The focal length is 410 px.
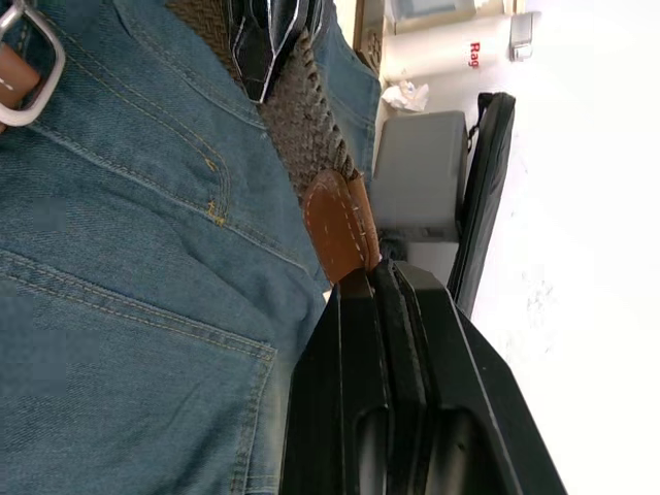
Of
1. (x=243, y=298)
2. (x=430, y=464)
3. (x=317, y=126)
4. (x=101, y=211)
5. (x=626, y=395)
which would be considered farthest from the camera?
(x=626, y=395)

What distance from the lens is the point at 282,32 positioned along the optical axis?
0.10 meters

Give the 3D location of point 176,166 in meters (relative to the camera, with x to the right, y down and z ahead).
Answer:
(-0.087, -0.045, 0.233)

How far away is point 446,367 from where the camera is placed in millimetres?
60

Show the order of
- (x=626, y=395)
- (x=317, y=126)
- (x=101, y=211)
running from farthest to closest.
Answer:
(x=626, y=395), (x=101, y=211), (x=317, y=126)

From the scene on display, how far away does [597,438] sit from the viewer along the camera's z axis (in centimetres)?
51.2

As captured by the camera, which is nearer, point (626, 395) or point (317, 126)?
point (317, 126)

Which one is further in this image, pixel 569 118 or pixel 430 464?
pixel 569 118

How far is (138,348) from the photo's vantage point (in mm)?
212

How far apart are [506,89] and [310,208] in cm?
66.0

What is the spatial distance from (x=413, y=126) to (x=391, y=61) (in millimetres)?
110

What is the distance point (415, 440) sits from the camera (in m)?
0.06

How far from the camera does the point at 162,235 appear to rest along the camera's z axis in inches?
8.71

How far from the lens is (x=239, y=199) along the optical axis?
0.29 m

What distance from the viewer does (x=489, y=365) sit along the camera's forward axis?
6.2 cm

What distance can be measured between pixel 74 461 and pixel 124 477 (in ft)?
0.11

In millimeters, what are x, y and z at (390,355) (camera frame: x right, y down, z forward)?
(9, 17, 63)

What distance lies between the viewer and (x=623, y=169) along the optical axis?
1.887ft

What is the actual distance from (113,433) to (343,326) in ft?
0.63

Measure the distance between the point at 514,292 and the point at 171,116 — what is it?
1.715ft

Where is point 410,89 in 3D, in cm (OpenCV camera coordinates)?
(12.9, -24.6, 64.2)

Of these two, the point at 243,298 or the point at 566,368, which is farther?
the point at 566,368

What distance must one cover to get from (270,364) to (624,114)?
2.027 feet
